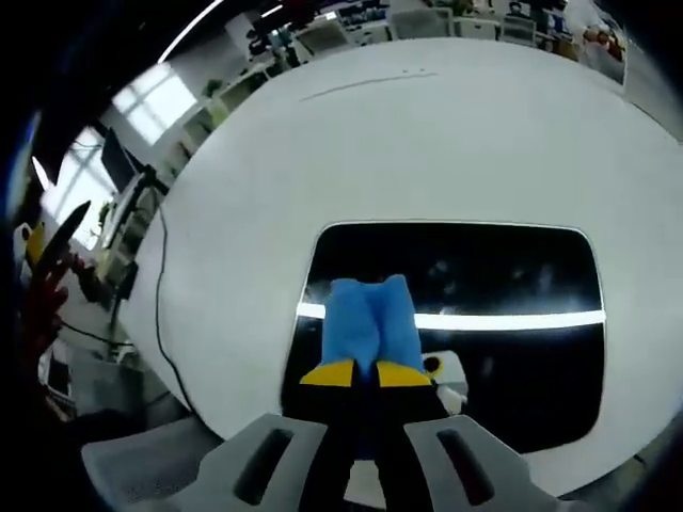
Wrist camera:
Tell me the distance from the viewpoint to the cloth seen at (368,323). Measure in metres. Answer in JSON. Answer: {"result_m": 0.110}
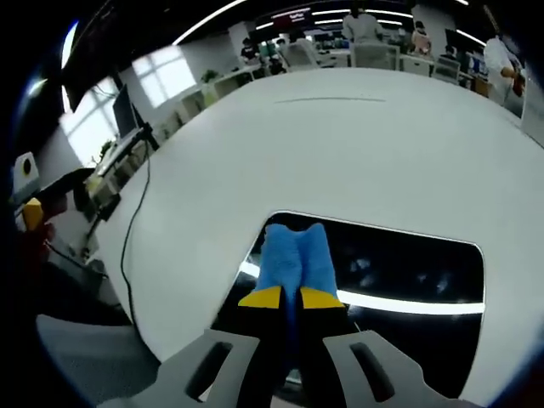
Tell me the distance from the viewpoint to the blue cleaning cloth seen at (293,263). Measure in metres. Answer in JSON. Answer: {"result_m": 0.112}
